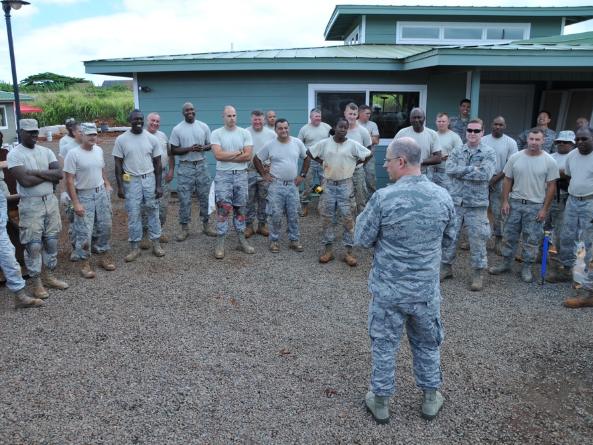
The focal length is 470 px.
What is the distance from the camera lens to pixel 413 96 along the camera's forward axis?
385 inches

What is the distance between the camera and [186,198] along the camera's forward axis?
7135mm

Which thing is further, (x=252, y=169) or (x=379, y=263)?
(x=252, y=169)

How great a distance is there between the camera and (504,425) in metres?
3.13

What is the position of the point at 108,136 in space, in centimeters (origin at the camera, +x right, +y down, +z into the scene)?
(-1078, -493, 2683)

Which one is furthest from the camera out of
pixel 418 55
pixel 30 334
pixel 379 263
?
pixel 418 55

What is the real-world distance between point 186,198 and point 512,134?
8205 millimetres

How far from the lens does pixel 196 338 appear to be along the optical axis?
4267 millimetres

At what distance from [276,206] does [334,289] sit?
5.42ft

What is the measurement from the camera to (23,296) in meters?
4.83

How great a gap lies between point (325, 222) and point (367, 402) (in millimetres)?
3266

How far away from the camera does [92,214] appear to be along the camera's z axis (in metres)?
5.71

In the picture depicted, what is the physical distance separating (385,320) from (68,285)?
407cm

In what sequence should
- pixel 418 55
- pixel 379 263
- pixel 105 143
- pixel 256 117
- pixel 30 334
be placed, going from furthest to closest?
pixel 105 143 > pixel 418 55 > pixel 256 117 > pixel 30 334 > pixel 379 263

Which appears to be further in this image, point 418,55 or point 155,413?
point 418,55

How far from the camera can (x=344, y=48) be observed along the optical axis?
10955mm

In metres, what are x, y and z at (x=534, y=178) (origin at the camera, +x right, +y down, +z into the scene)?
(2.75, -0.51, 5.53)

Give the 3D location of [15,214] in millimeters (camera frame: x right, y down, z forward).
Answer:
(-3404, -101, 5645)

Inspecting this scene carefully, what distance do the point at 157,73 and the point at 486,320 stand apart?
778 centimetres

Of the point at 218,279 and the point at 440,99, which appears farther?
the point at 440,99

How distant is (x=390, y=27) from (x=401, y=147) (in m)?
10.3

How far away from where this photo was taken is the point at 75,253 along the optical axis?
6314 mm

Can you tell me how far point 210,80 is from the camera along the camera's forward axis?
951 cm
